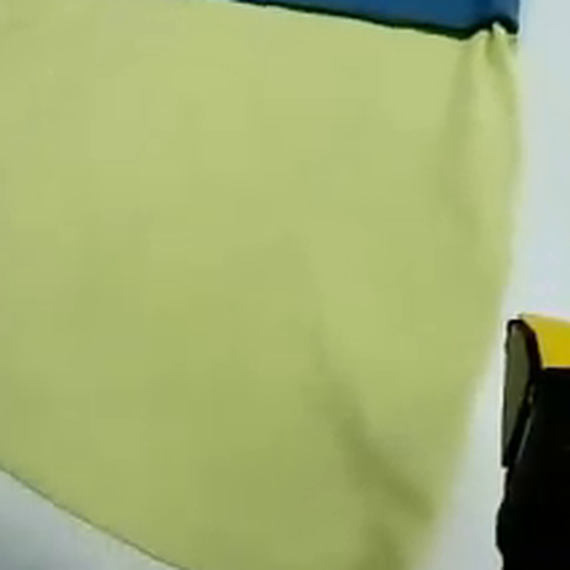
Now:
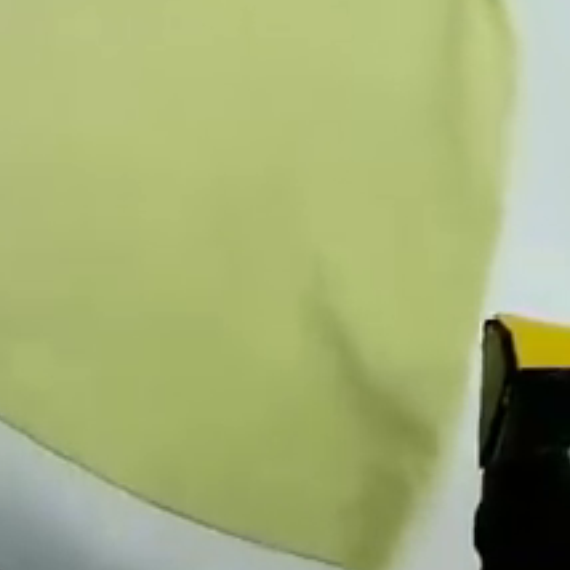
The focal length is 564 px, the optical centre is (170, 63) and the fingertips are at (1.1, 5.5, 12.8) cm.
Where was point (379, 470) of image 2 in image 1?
[377, 533]
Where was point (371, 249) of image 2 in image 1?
[375, 320]
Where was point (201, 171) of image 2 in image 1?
[210, 245]
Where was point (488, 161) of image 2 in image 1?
[492, 234]
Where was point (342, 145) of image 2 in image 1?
[349, 221]
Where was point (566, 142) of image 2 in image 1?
[569, 213]
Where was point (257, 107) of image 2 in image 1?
[266, 184]
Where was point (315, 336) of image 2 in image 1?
[318, 405]
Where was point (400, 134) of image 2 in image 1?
[406, 210]
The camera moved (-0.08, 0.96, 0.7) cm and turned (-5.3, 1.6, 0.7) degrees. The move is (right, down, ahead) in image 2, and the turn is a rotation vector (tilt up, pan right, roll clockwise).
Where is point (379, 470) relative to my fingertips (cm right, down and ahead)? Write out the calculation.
In image 1: (377, 533)
Lens distortion: too large to triangulate
Depth ≈ 11.6 cm
Right of the camera ≈ 5.7 cm
Down from the camera ≈ 11.1 cm
From the fingertips = (right, down, depth) - fingertips = (5.7, 11.1, 11.6) - (1.1, 5.5, 12.8) = (4.6, 5.6, -1.2) cm
Between the fingers? no
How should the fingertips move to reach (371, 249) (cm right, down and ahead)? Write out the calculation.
In image 1: (375, 320)
Lens distortion: too large to triangulate
Depth ≈ 16.2 cm
Right of the camera ≈ 6.3 cm
Down from the camera ≈ 5.8 cm
From the fingertips = (right, down, depth) - fingertips = (6.3, 5.8, 16.2) - (1.1, 5.5, 12.8) = (5.2, 0.3, 3.4) cm
Between the fingers? no
